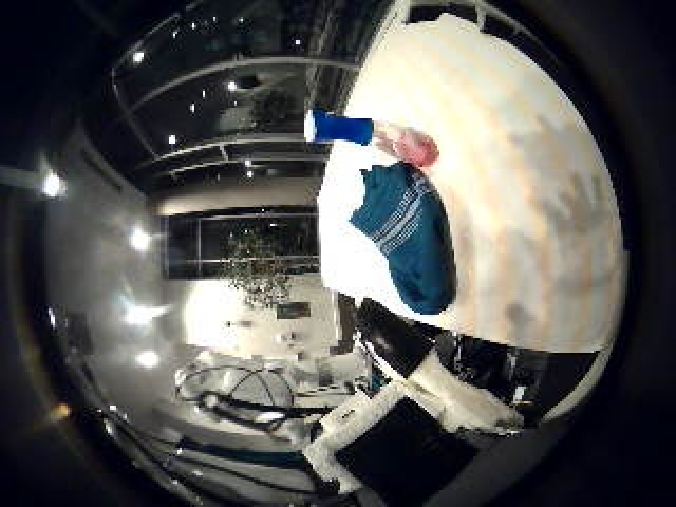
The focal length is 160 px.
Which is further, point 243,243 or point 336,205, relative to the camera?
point 243,243

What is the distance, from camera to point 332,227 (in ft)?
3.757

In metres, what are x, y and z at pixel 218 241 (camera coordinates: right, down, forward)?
(-2.762, -0.143, 3.211)

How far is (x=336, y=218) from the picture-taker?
1014 mm

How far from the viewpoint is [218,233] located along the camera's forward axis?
323.5 centimetres

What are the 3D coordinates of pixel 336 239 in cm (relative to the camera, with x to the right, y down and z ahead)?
(0.1, -5.3, 102.8)

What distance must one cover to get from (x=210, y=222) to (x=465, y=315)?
4.486 meters

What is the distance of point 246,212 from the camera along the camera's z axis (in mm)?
3393

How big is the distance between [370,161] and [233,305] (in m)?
3.588

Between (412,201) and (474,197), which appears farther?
(412,201)

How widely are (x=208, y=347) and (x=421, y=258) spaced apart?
13.899 ft

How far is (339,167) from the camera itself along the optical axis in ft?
3.062

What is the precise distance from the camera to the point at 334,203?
105.2 cm

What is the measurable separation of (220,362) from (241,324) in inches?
125.53

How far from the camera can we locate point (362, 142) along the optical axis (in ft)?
0.805

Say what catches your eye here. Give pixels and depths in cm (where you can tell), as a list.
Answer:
- bottle [370, 136]: 23.4 cm
- potted plant [258, 265]: 246.5 cm
- cloth [406, 233]: 34.0 cm
- table [539, 127]

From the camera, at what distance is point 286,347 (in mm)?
2967

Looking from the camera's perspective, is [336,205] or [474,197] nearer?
[474,197]
